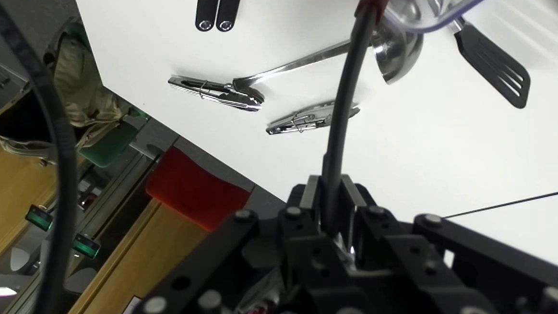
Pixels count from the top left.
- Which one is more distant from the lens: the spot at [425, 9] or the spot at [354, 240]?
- The spot at [425, 9].
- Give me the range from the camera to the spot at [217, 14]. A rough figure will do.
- 41 cm.
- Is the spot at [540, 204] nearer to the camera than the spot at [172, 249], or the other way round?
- The spot at [540, 204].
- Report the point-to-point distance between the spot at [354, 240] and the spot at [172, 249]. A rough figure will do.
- 422 cm.
